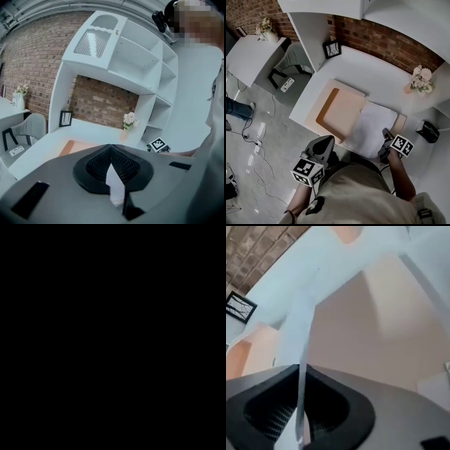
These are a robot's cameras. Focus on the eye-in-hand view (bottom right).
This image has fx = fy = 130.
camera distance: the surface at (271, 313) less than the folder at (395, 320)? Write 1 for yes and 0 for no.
0
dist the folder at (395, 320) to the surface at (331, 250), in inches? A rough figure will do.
11 in
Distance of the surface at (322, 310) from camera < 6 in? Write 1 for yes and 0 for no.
0
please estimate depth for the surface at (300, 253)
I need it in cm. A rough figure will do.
36 cm
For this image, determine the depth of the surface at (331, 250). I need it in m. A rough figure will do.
0.32 m
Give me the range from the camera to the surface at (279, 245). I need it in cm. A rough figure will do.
38 cm
